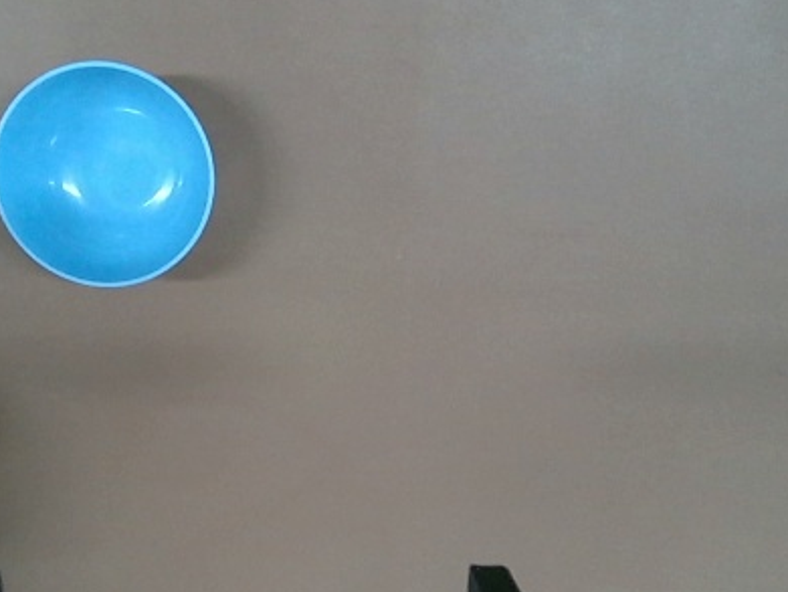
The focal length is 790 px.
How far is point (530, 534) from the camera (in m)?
0.577
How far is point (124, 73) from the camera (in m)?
0.460
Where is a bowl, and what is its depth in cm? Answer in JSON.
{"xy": [102, 156], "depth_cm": 50.9}
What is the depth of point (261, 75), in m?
0.504
